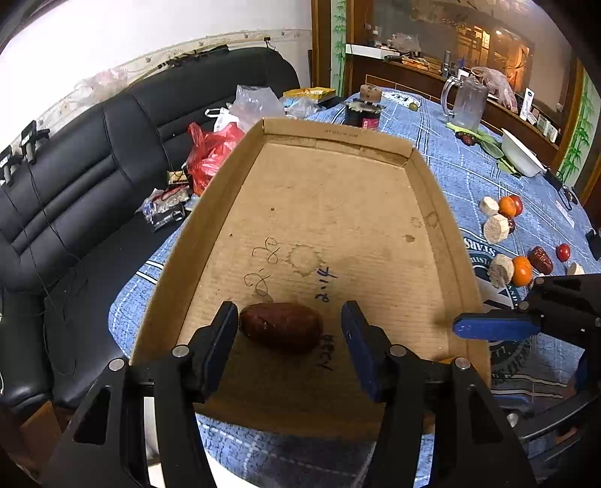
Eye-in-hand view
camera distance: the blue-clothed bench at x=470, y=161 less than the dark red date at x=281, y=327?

no

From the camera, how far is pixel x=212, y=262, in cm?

16.7

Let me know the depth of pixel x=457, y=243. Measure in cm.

15.6

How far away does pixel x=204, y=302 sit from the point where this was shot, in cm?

14.7

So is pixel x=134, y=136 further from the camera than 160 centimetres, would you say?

no

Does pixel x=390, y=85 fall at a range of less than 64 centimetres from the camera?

no

